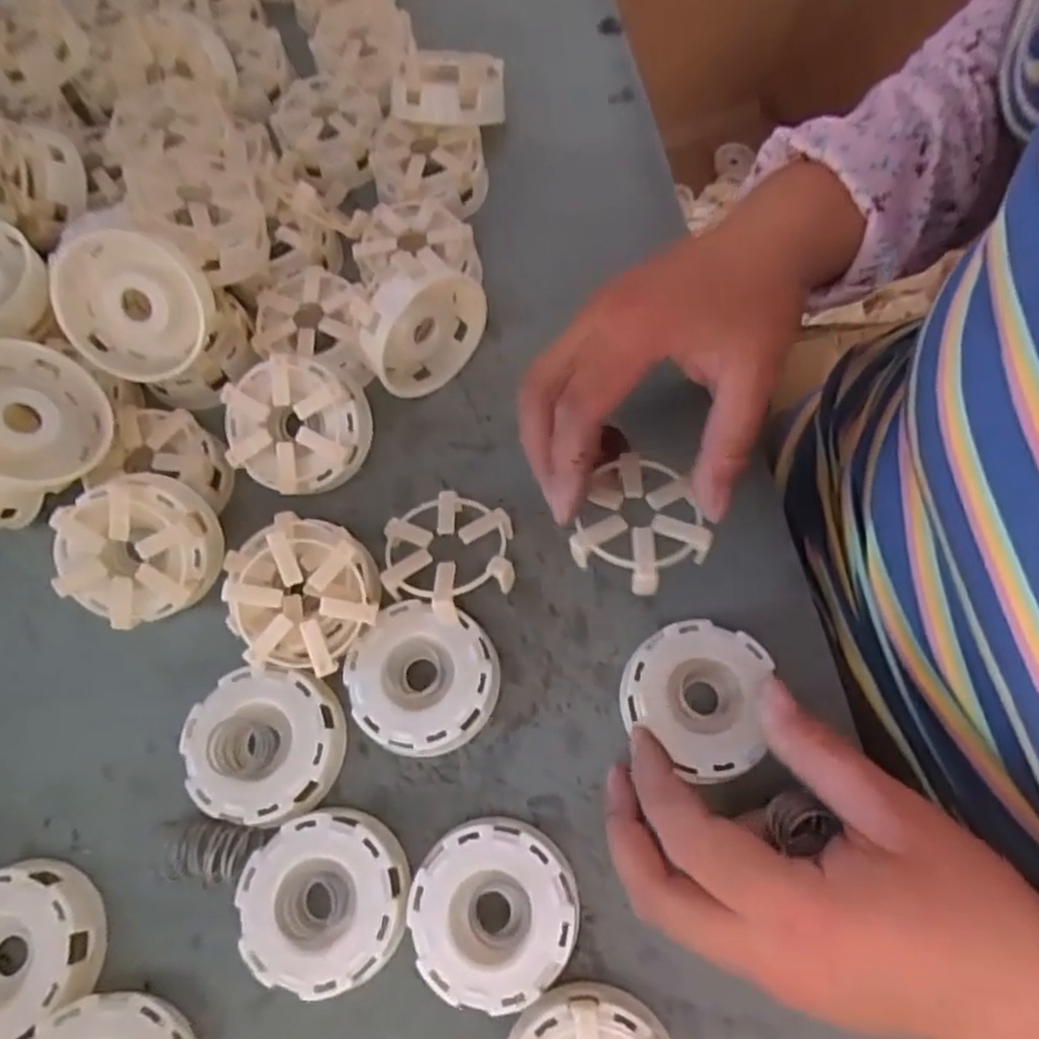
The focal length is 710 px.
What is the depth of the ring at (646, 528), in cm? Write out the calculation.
Opposite edges: (586, 496), (707, 555)
Real size ≈ 5.8 cm
Apparent size = √((707 - 586)² + (555 - 496)²) = 135 px
Distance from the camera = focal length · real size / apparent size = 710 · 5.8 / 135 = 30.5 cm
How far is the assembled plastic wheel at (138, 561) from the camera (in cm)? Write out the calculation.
Opposite edges: (52, 551), (224, 551)
Real size ≈ 7.8 cm
Apparent size = 224 - 52 = 172 px
Distance from the camera = focal length · real size / apparent size = 710 · 7.8 / 172 = 32.2 cm
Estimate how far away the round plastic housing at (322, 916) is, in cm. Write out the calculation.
Opposite edges: (322, 809), (322, 1000)
Real size ≈ 7.8 cm
Apparent size = 1000 - 809 = 191 px
Distance from the camera = focal length · real size / apparent size = 710 · 7.8 / 191 = 29.0 cm
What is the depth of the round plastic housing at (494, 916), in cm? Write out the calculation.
Opposite edges: (495, 816), (495, 1016)
Real size ≈ 8.0 cm
Apparent size = 1016 - 816 = 200 px
Distance from the camera = focal length · real size / apparent size = 710 · 8.0 / 200 = 28.4 cm
